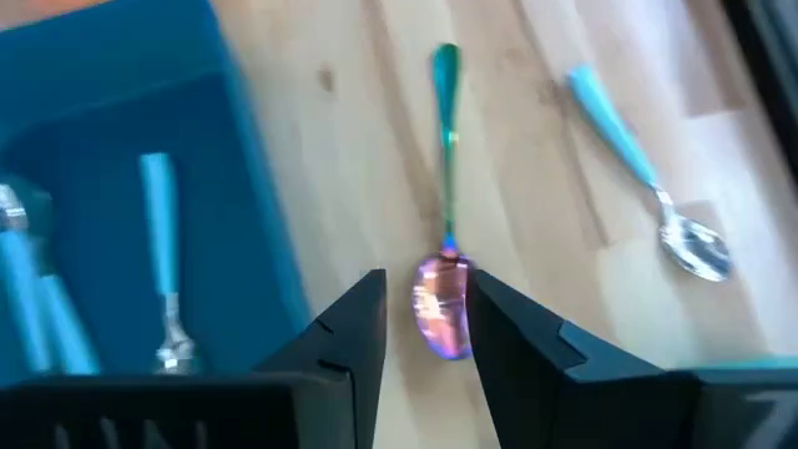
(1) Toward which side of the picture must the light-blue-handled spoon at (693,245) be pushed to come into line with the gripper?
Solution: left
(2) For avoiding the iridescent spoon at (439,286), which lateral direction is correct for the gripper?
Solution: left
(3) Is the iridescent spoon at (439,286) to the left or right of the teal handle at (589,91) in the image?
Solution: left
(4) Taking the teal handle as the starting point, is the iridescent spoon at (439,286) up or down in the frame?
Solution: down
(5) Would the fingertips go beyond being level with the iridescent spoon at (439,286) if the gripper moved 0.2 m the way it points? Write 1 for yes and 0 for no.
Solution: 1
